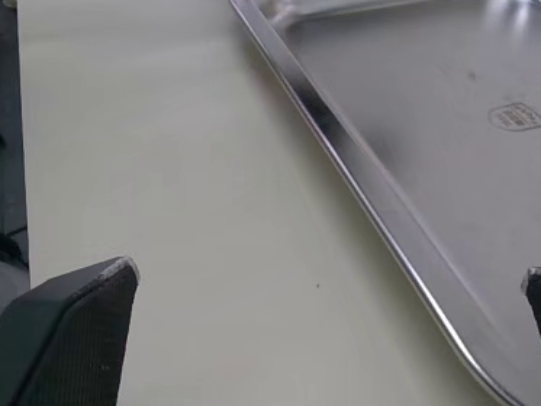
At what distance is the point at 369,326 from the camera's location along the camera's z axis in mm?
165

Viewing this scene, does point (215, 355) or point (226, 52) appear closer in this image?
point (215, 355)

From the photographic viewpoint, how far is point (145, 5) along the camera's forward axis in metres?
0.354

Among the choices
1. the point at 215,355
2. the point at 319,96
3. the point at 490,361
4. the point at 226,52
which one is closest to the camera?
the point at 490,361

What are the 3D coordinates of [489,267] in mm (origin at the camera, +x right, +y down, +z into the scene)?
(71, 21, 180)

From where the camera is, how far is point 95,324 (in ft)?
0.266

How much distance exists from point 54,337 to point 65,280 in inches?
0.71

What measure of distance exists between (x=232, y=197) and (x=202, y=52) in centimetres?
12.0

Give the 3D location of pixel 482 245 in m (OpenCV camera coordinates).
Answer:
(0.071, 0.015, 0.188)

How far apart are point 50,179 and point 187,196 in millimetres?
59

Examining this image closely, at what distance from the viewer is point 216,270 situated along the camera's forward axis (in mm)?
186

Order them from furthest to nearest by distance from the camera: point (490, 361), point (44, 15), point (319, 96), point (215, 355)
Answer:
point (44, 15), point (319, 96), point (215, 355), point (490, 361)

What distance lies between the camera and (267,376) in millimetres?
154

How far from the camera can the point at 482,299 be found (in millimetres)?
170

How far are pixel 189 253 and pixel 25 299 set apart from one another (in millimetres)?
117

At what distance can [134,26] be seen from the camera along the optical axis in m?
0.332

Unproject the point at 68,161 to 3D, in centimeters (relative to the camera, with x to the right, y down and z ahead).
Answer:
(-8.3, -1.7, 23.8)

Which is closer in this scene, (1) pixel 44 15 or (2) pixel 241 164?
(2) pixel 241 164

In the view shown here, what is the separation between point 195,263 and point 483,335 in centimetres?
9.5

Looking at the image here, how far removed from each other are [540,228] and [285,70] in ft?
0.389

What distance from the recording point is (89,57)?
30.8 cm

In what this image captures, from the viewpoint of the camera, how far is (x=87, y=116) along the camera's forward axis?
0.863 feet
